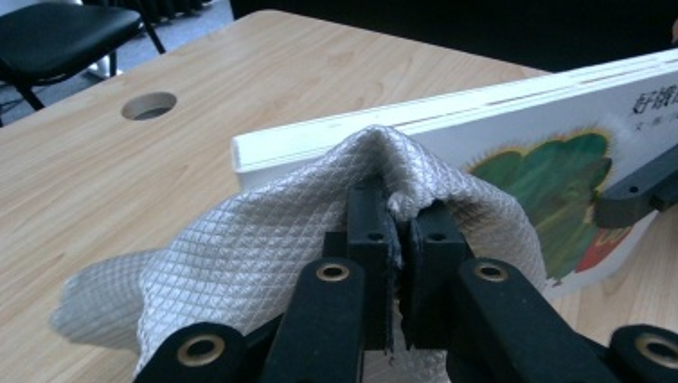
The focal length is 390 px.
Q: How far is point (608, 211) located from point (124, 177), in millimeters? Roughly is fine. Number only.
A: 304
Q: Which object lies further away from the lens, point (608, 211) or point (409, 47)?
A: point (409, 47)
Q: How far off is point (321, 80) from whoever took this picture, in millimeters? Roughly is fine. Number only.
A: 388
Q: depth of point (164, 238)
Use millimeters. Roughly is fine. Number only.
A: 249
